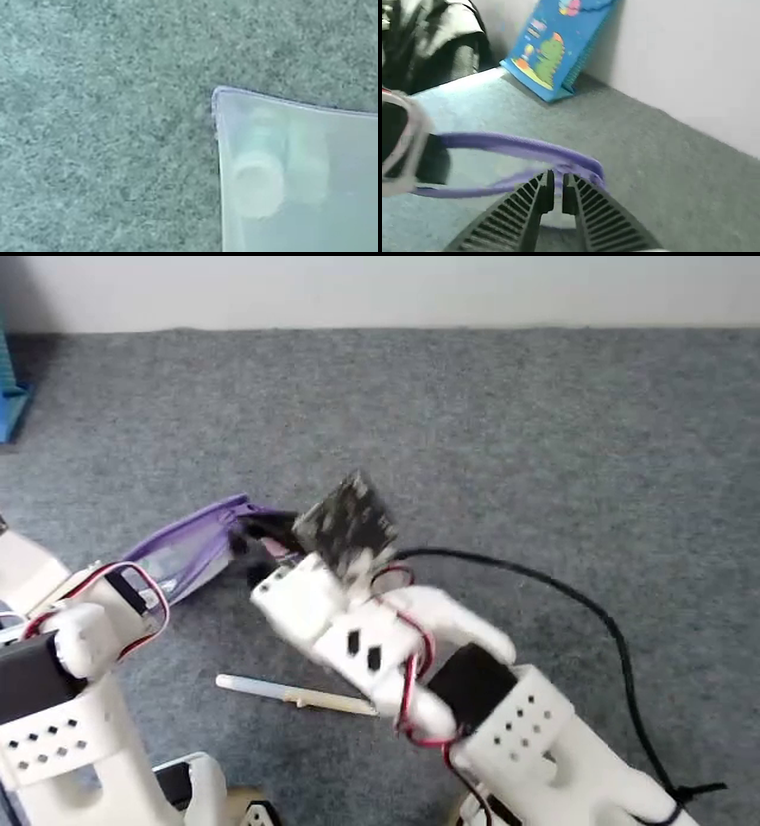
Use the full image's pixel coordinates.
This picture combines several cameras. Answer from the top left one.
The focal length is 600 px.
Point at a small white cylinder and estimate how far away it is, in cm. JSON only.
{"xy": [257, 176], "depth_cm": 25.7}
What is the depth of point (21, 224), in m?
0.255
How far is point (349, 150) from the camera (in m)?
0.265
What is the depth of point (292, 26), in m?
0.285
